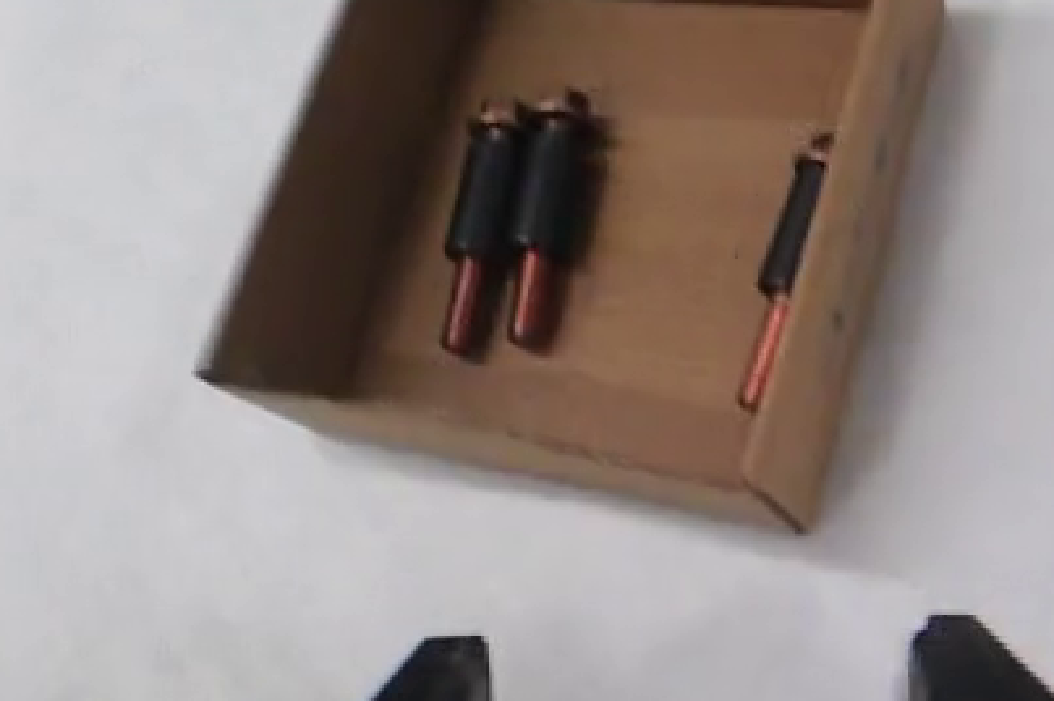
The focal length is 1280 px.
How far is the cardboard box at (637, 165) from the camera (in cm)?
33.9
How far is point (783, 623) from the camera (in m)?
0.305
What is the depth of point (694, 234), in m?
0.347
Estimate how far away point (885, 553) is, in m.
0.304
